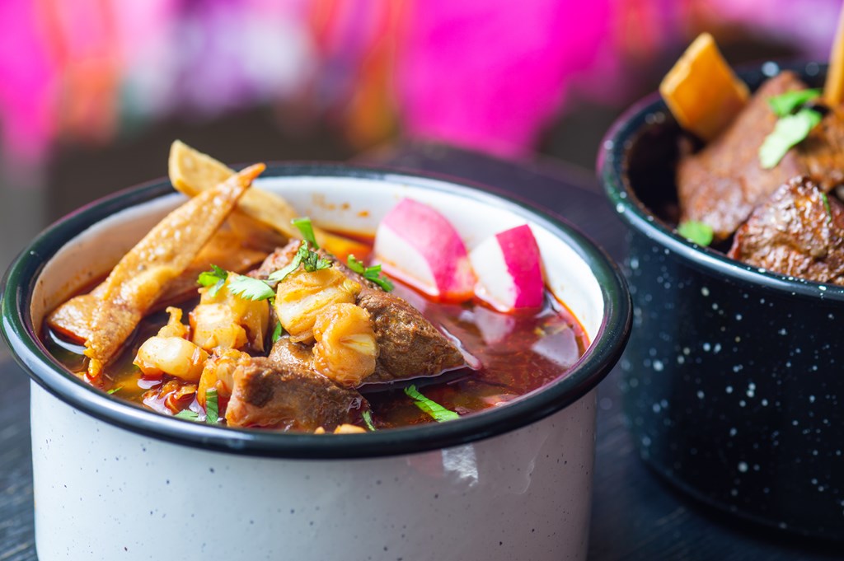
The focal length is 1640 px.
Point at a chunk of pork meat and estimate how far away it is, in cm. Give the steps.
Location: (389, 326)
Opposite edges: (279, 249), (453, 369)
Span in the image = sqrt((453 - 279)^2 + (369 - 249)^2) = 211 px
Real span ≈ 3.8 cm
Depth = focal length * real span / span in the image = 1640 * 3.8 / 211 = 29.5 cm
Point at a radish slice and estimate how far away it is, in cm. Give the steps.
Location: (424, 252)
Opposite edges: (386, 214), (471, 296)
Span in the image = sqrt((471 - 386)^2 + (296 - 214)^2) = 118 px
Real span ≈ 2.4 cm
Depth = focal length * real span / span in the image = 1640 * 2.4 / 118 = 33.4 cm
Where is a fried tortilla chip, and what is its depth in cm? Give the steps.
Location: (158, 265)
Opposite edges: (85, 354), (257, 164)
Span in the image = sqrt((257 - 85)^2 + (354 - 164)^2) = 256 px
Real span ≈ 5.0 cm
Depth = focal length * real span / span in the image = 1640 * 5.0 / 256 = 32.0 cm
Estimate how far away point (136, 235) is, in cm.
33.6
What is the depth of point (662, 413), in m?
0.345
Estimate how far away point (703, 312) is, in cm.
32.6
